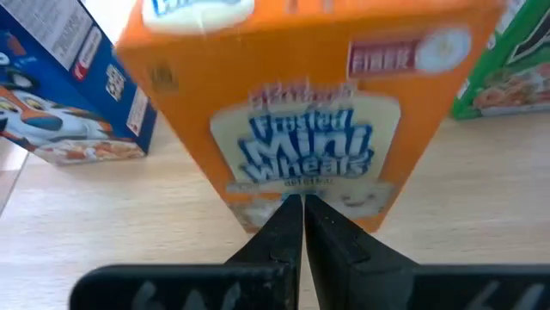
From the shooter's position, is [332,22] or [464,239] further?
[464,239]

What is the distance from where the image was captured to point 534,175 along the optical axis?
0.497 ft

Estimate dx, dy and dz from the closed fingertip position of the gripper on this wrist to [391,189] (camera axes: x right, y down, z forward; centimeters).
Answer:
(3.0, -0.8, -1.1)

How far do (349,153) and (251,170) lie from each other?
3.0 centimetres

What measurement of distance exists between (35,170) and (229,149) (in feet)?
0.639

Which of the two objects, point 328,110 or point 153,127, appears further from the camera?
point 153,127

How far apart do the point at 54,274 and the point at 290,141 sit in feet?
0.553

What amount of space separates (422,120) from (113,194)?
18.0 cm

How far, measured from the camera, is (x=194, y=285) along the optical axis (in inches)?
1.39

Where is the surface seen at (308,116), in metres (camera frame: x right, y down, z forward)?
(0.007, -0.010, 0.065)

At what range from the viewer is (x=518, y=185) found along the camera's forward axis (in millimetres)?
150

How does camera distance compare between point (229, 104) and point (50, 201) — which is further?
point (50, 201)

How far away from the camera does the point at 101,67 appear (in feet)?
0.477

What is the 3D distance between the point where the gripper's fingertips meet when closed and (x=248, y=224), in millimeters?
33

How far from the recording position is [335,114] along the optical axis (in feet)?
0.211

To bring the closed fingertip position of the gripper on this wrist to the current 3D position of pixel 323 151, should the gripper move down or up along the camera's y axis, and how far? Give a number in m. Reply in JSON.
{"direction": "up", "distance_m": 0.021}

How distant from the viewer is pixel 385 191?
0.325ft

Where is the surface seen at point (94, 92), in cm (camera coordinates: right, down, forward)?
(-9.3, -3.3, 14.0)

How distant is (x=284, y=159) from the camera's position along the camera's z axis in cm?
8.1

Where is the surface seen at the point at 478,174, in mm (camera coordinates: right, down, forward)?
(113, 9, 155)

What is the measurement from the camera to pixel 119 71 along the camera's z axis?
15.9cm

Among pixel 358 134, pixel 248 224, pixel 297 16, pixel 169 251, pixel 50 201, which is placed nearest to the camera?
pixel 297 16

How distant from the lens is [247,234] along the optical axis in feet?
0.505

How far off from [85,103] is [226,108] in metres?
0.116

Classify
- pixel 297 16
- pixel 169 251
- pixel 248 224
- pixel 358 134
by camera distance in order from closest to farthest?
pixel 297 16, pixel 358 134, pixel 248 224, pixel 169 251

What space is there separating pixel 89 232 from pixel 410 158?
0.179 meters

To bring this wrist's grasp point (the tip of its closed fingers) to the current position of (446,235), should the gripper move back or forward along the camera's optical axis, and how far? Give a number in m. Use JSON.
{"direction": "forward", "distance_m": 0.032}
